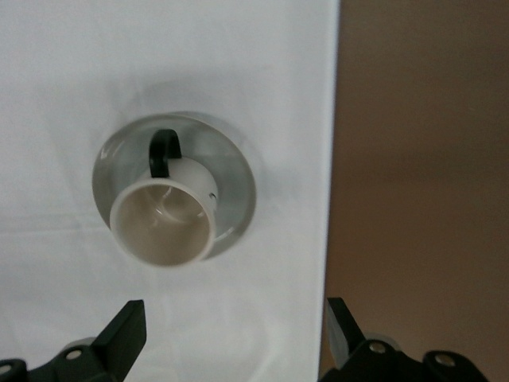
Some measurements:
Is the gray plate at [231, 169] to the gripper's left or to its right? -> left
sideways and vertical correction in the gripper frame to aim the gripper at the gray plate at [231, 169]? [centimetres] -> left by 1.5, then up by 6.4
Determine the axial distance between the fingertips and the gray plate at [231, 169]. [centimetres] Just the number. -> 18.8
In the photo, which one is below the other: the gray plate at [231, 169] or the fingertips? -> the fingertips
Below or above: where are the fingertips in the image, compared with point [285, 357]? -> above
